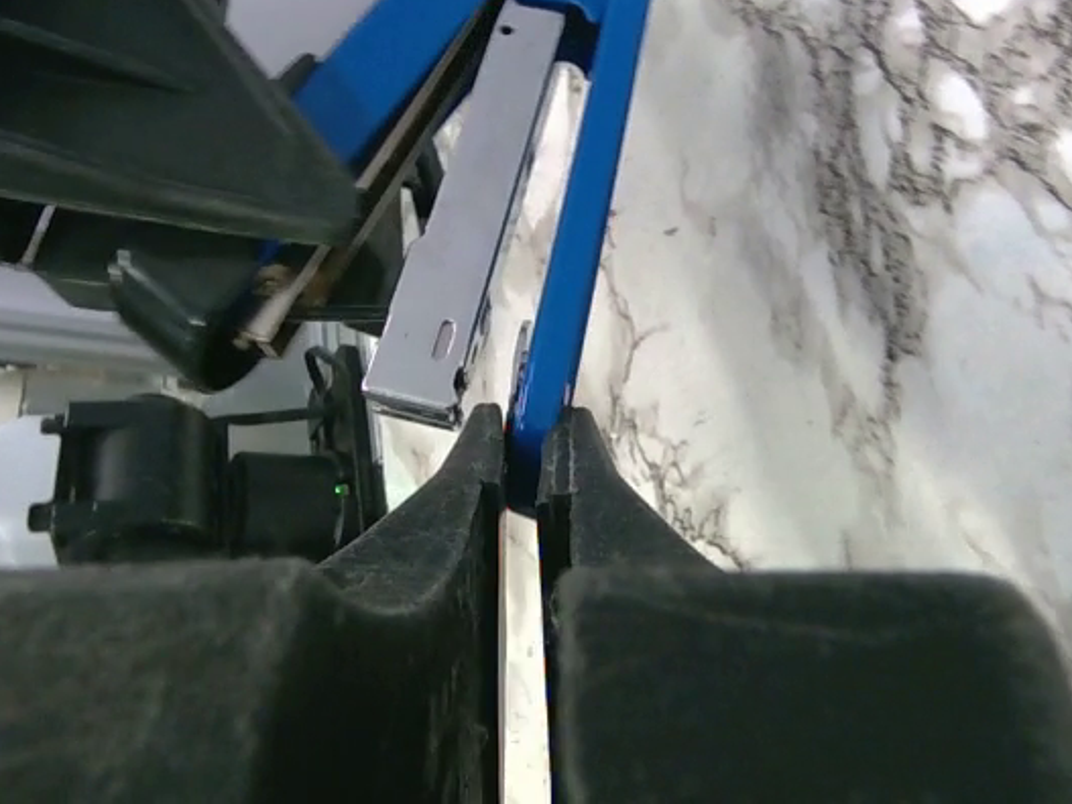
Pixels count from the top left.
the metal channel at column 434, row 334 measured width (centimeters) = 1.5
distance camera to the metal channel at column 434, row 334 (centimeters) = 13.8
